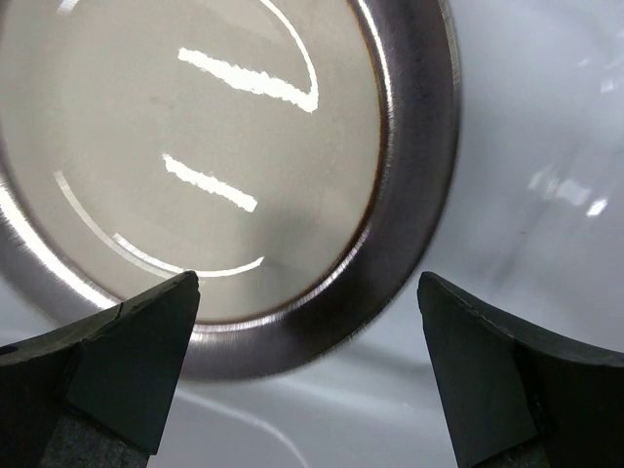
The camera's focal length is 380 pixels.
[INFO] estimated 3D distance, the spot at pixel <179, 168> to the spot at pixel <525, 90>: 169 mm
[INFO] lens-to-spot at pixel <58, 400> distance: 71 mm
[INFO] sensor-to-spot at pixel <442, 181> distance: 134 mm
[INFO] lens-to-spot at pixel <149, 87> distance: 180 mm
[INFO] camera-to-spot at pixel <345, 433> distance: 240 mm
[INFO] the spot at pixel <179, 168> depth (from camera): 191 mm
